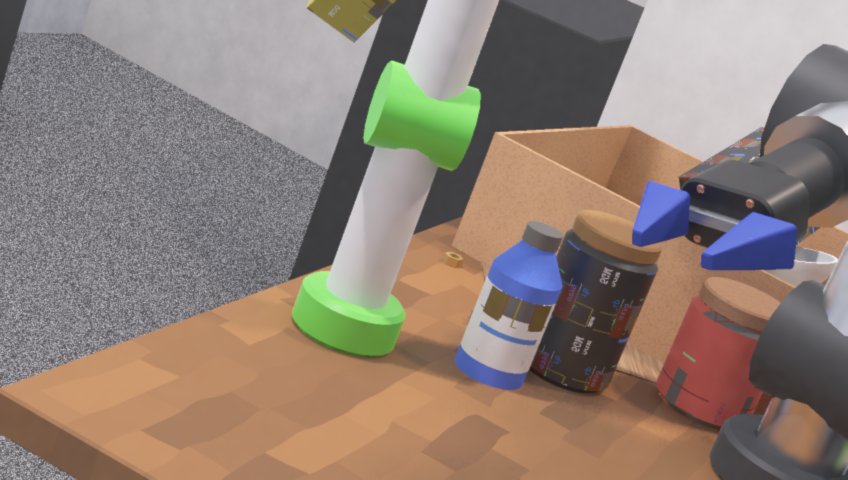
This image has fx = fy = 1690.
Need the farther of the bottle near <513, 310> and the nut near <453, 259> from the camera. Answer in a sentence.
Between the bottle near <513, 310> and the nut near <453, 259>, the more distant from the lens is the nut.

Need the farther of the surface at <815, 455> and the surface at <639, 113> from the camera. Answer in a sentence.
Between the surface at <815, 455> and the surface at <639, 113>, the more distant from the lens is the surface at <639, 113>.

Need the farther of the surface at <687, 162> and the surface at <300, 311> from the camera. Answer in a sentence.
Between the surface at <687, 162> and the surface at <300, 311>, the more distant from the lens is the surface at <687, 162>.

